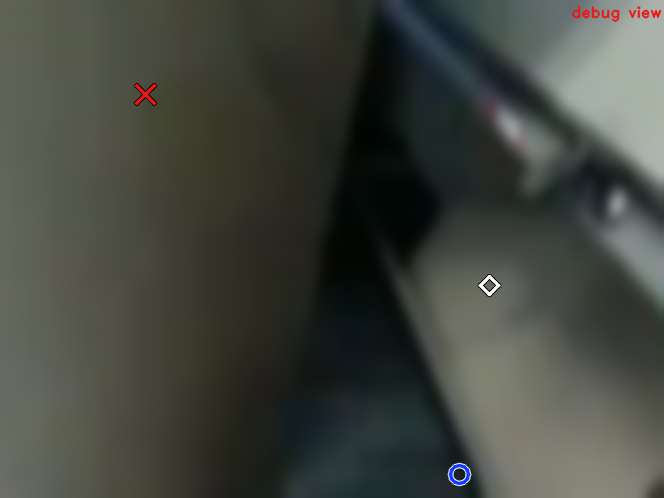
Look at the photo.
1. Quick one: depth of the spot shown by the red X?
~508 millimetres
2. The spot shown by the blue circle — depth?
~1337 millimetres
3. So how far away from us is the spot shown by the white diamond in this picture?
~1530 millimetres
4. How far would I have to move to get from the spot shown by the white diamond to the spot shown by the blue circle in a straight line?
~460 millimetres
